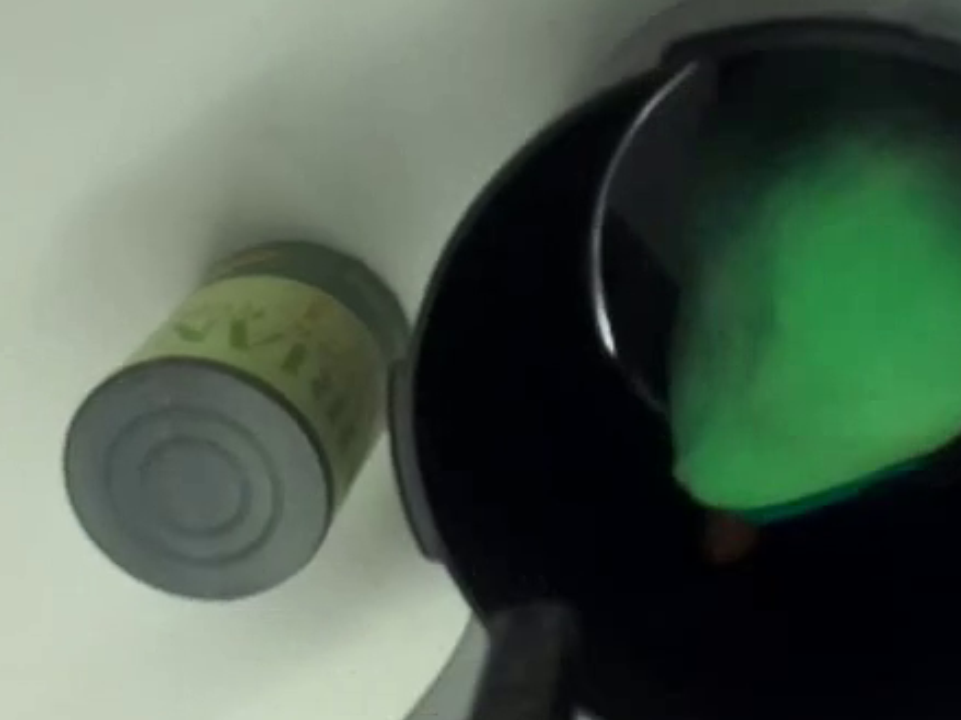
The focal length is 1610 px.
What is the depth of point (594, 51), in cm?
28.5
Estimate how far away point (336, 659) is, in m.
0.344
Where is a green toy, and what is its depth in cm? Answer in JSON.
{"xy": [883, 259], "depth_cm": 23.1}
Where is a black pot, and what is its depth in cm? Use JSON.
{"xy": [931, 620], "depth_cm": 26.9}
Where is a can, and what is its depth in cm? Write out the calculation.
Location: (220, 438)
Endpoints: (157, 330), (335, 511)
Span in pixels = √((335 - 157)² + (511 - 330)²) = 254 px
True span ≈ 4.1 cm
Depth = focal length · true span / span in pixels = 1610 · 4.1 / 254 = 26.0 cm
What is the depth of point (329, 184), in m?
0.298
